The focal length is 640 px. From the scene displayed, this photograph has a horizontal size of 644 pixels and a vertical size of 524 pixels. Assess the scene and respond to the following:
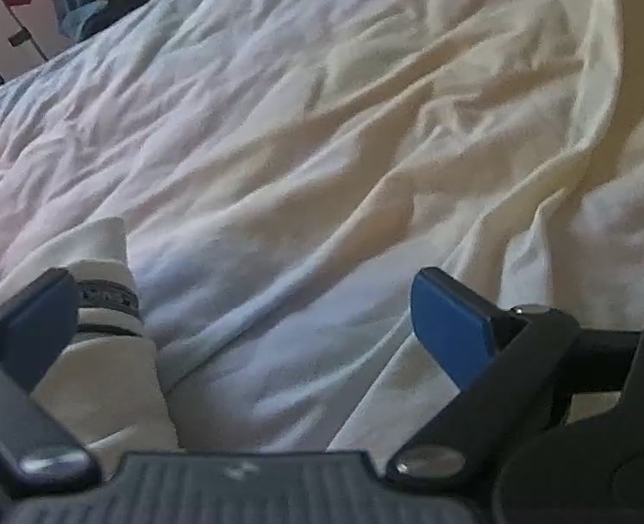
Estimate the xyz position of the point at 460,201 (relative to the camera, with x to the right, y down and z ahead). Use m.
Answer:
(0.068, -0.028, 0.311)

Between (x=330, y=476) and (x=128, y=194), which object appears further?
(x=128, y=194)

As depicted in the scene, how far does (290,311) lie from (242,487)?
24.9 cm

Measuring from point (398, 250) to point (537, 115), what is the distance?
0.109m

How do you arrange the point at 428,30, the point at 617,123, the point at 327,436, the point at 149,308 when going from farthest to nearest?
the point at 428,30, the point at 149,308, the point at 617,123, the point at 327,436

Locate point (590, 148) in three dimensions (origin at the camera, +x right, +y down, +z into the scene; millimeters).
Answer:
(131, -50, 291)

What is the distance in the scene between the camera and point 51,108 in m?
0.587

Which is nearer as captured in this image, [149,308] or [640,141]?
[640,141]

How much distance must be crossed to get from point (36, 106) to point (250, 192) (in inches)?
13.58

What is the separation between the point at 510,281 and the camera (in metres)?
0.260

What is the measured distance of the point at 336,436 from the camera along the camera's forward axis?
250 millimetres

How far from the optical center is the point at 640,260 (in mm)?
246

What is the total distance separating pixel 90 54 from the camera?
62.2 centimetres

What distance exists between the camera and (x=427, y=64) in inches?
15.80

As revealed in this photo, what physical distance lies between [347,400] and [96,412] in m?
0.106

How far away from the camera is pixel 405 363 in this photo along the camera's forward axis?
0.845ft

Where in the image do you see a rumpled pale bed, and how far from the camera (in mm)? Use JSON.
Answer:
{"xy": [493, 72], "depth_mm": 364}

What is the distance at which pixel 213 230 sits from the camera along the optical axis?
0.371 metres
